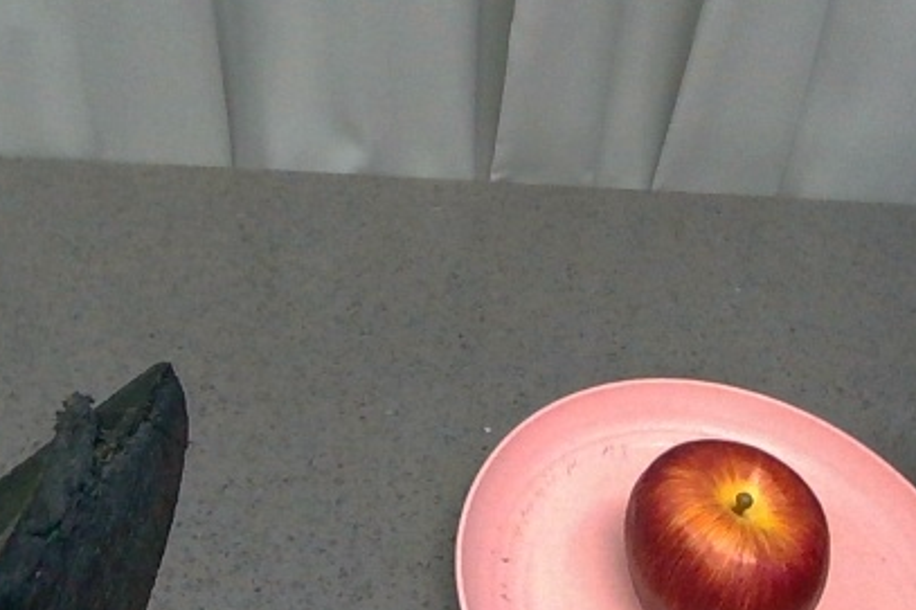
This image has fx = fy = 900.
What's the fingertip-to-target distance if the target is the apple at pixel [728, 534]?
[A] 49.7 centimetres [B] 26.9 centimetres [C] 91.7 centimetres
[B]
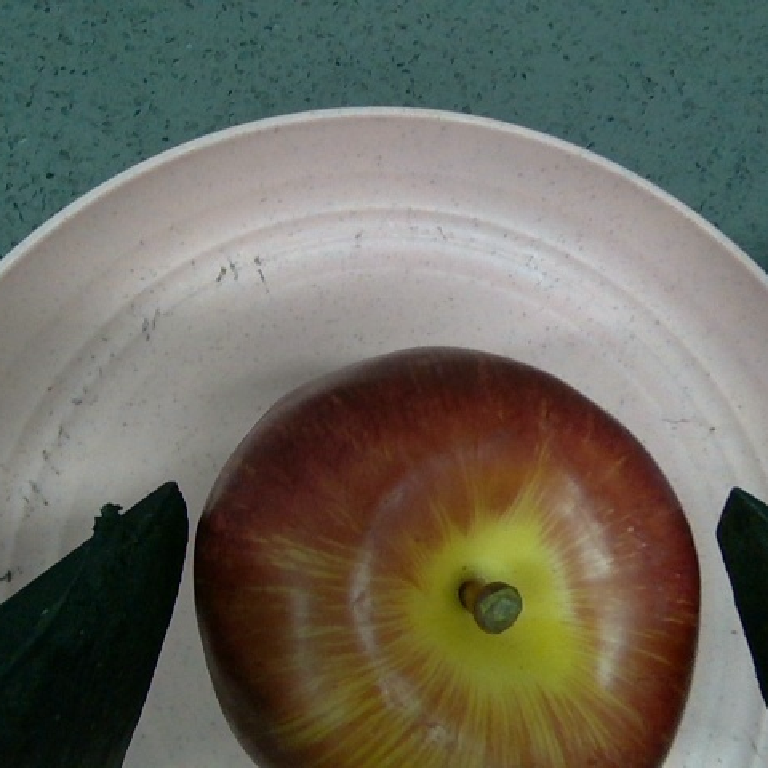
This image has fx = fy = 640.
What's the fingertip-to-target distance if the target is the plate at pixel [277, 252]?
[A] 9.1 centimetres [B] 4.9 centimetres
[A]
